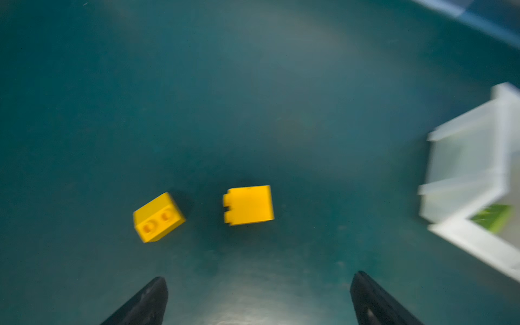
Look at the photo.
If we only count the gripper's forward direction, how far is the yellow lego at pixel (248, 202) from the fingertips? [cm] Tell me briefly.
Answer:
8.2 cm forward.
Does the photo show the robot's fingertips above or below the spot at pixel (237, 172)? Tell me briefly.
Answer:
The robot's fingertips appear below the spot at pixel (237, 172) in the photo.
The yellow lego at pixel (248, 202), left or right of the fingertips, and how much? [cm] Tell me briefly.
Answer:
0.6 cm to the left, approximately.
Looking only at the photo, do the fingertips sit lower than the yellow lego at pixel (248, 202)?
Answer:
Yes.
